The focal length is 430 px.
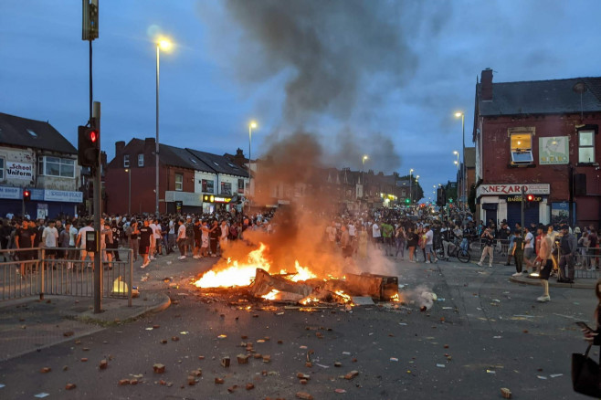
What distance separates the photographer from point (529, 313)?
27.7 feet

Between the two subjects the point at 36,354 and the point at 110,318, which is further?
the point at 110,318

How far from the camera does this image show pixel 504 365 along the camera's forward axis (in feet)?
17.5

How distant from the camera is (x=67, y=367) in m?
5.06

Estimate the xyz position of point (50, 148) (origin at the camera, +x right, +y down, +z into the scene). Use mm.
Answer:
(-18142, -3748, 31281)

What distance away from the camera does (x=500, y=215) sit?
2555cm

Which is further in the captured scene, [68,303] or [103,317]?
[68,303]

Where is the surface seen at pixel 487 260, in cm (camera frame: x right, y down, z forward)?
(795, 258, 1833)

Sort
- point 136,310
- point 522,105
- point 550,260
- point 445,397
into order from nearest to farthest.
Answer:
1. point 445,397
2. point 136,310
3. point 550,260
4. point 522,105

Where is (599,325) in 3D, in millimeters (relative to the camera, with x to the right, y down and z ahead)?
(2349, 986, 3383)

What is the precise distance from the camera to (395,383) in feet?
15.5

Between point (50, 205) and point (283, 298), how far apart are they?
94.6 feet

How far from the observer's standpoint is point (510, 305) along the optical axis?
9.25m

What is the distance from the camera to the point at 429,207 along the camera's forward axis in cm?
7688

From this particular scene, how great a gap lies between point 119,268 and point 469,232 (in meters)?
19.0

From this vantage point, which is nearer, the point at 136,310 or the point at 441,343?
the point at 441,343

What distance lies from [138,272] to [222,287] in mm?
4349

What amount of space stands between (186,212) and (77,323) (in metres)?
36.0

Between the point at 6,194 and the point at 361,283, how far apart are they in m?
27.4

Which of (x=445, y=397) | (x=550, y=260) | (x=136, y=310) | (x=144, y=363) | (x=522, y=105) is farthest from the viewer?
(x=522, y=105)

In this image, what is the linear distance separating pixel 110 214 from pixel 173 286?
34025 mm

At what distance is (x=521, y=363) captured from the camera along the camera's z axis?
5.42 m

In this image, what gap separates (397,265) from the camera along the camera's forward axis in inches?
642
